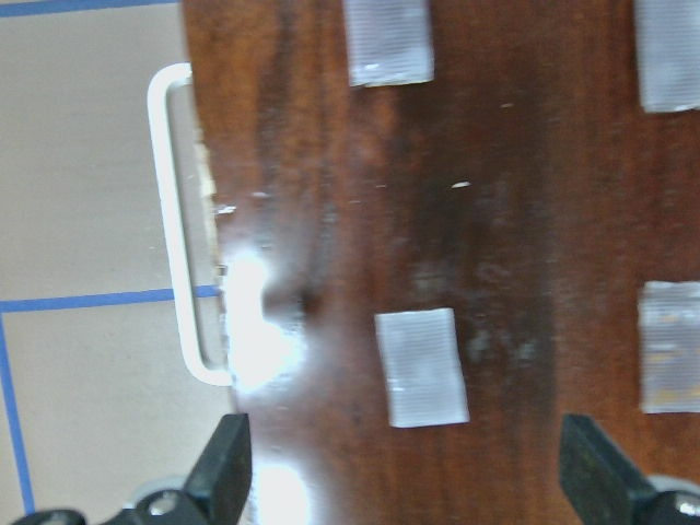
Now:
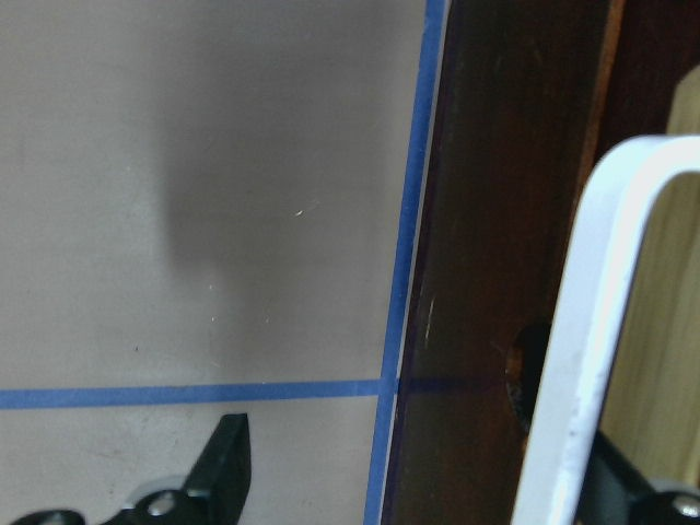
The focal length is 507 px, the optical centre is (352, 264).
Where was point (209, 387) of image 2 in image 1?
[138, 293]
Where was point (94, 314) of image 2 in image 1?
[67, 252]
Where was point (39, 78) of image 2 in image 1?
[23, 128]
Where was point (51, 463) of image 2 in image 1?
[57, 344]
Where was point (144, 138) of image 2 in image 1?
[77, 149]
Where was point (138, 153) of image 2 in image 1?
[75, 158]
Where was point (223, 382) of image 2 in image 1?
[145, 289]
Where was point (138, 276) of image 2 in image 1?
[86, 227]
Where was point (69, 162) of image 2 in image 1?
[42, 169]
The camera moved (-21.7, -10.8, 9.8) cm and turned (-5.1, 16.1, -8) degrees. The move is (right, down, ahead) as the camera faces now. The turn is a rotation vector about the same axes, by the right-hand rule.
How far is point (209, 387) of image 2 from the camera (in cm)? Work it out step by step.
Same point in image 1: (138, 293)
Lens distortion: small
With the camera's turn undone = (138, 293) rotated by (5.1, -16.1, 8) degrees = (-58, 202)
Parallax in x = -58 − 209 = -267 px
Pixels from centre = -58 − 352 = -410 px
Depth = (focal length × move right − pixels from centre × move ahead) ÷ parallax = (507 × (-21.7) − (-410) × 9.8) ÷ (-267) = (-11001.9 − (-4018)) ÷ (-267) = -6983.9 ÷ (-267) = 26.2 cm
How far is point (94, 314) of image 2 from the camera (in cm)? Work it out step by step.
Same point in image 1: (67, 252)
Lens distortion: small
With the camera's turn undone = (67, 252) rotated by (5.1, -16.1, 8) degrees = (-158, 136)
Parallax in x = -158 − 94 = -252 px
Pixels from centre = -158 − 352 = -510 px
Depth = (focal length × move right − pixels from centre × move ahead) ÷ parallax = (507 × (-21.7) − (-510) × 9.8) ÷ (-252) = (-11001.9 − (-4998)) ÷ (-252) = -6003.9 ÷ (-252) = 23.8 cm
